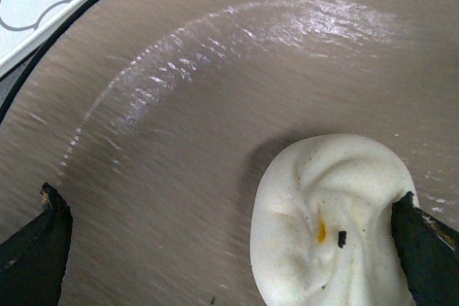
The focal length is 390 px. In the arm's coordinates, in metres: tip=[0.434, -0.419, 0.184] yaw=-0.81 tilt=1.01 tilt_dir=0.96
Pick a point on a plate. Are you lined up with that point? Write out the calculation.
Plate: at (269, 34)
Going straight down, the gripper lands at: (247, 240)
Error right in the image ≈ 0.014 m
Error up in the image ≈ 0.076 m
Image right, in the arm's axes = (cos(yaw), sin(yaw)) = (cos(-0.81), sin(-0.81)) = (0.689, -0.724)
Image up, in the arm's axes = (-sin(yaw), cos(yaw)) = (0.724, 0.689)
Move = error right × image right + error up × image up = 0.014 × (0.689, -0.724) + 0.076 × (0.724, 0.689) = (0.065, 0.042) m
New position = tip + move = (0.434, -0.419) + (0.065, 0.042) = (0.499, -0.377) m
Distance to move = √(0.065² + 0.042²) = 0.077 m
Lined up (within 0.02 m)? 0.077 ≥ 0.02, so no
